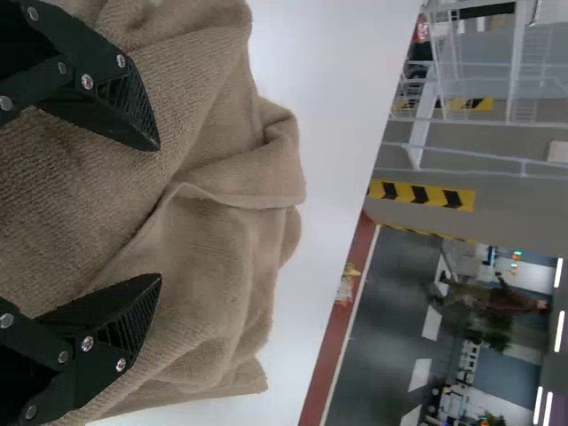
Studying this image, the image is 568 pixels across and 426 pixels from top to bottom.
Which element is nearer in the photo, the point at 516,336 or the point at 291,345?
the point at 291,345

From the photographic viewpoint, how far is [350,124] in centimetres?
47.8

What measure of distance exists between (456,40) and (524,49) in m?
0.408

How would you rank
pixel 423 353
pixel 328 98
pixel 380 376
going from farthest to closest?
pixel 423 353 → pixel 380 376 → pixel 328 98

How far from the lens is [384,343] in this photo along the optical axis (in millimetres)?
3987

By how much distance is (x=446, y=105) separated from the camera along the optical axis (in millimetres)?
2213

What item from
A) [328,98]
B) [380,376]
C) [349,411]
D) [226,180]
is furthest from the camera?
[380,376]

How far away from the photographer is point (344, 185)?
0.492m

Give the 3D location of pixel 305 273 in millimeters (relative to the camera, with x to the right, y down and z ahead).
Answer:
(22, 78, 435)

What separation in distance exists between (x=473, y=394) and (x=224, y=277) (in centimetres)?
1484.5

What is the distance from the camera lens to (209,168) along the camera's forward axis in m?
0.227

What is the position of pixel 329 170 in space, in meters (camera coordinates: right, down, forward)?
(0.053, -0.052, 0.450)

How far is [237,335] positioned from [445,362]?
10.897m

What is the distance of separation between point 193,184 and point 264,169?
0.056 meters

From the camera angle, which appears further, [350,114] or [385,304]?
[385,304]

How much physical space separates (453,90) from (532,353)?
12.781 metres

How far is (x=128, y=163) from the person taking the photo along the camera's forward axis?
0.634 feet

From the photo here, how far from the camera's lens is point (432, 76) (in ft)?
6.605

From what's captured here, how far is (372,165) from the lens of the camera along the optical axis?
56.6cm

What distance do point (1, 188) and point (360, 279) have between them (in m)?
2.976

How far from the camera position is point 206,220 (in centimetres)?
22.5

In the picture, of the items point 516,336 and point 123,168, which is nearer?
point 123,168

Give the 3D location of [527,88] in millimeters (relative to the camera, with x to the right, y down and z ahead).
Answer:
(1383, -711, 1999)
